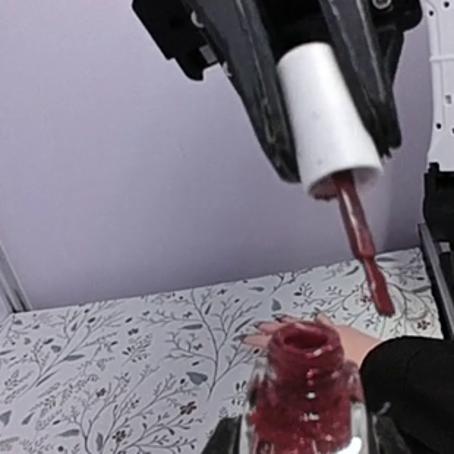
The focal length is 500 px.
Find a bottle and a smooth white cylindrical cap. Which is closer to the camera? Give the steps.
Bottle: at (302, 443), depth ≈ 7.2 cm
Smooth white cylindrical cap: at (334, 142), depth ≈ 9.4 cm
Comparison: 7.2 < 9.4
Closer: bottle
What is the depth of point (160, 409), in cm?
45.6
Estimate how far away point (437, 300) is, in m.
0.540
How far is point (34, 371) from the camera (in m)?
0.572
